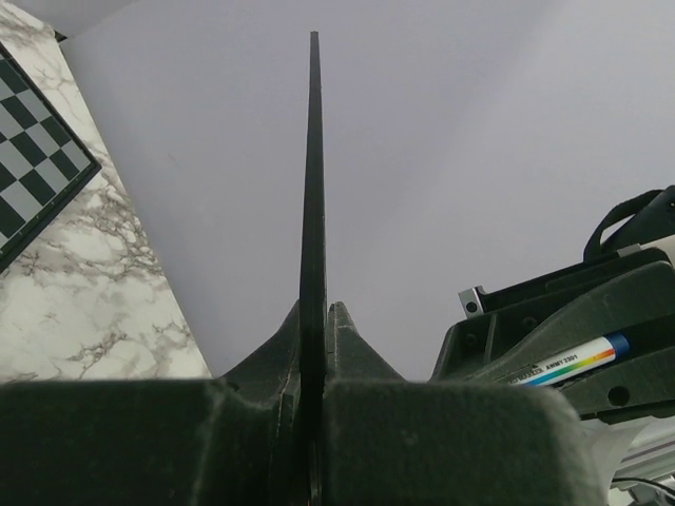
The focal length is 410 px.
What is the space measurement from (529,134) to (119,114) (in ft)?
2.250

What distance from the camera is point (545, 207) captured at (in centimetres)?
65.5

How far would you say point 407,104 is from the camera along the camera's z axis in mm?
665

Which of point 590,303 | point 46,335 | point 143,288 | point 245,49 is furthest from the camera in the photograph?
point 245,49

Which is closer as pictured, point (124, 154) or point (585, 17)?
point (585, 17)

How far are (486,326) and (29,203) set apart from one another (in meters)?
0.474

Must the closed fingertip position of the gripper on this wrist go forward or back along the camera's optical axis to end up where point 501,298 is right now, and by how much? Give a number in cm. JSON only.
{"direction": "forward", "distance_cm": 7.6}

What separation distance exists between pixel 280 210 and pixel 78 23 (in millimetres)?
461

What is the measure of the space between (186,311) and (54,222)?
277 mm

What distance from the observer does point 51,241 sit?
472mm

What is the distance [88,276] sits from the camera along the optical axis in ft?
1.660

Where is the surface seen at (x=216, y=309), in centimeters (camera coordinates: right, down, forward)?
(-21.5, 8.9, 71.8)

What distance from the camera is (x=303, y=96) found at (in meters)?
0.682

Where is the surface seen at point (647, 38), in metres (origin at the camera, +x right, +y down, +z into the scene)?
(0.465, -0.333, 0.621)

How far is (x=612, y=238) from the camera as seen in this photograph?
0.843 ft

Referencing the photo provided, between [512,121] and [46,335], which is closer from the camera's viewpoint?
[46,335]

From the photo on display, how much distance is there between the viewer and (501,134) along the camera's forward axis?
652 millimetres

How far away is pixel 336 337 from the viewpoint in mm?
107

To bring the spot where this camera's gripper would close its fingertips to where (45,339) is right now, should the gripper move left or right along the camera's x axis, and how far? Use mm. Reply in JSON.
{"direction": "left", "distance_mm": 291}

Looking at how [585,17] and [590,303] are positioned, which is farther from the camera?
[585,17]

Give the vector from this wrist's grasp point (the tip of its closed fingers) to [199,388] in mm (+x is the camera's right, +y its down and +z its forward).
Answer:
(-6, -7, -112)

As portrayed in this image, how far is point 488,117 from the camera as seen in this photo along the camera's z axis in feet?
2.140

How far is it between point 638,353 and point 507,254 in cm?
52.2

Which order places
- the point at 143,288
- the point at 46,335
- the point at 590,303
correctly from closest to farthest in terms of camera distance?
the point at 590,303 < the point at 46,335 < the point at 143,288

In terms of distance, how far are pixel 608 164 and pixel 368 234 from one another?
1.280ft

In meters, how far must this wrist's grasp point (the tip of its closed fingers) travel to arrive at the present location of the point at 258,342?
0.599

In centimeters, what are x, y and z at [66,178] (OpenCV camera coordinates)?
(-34.1, -9.9, 51.0)
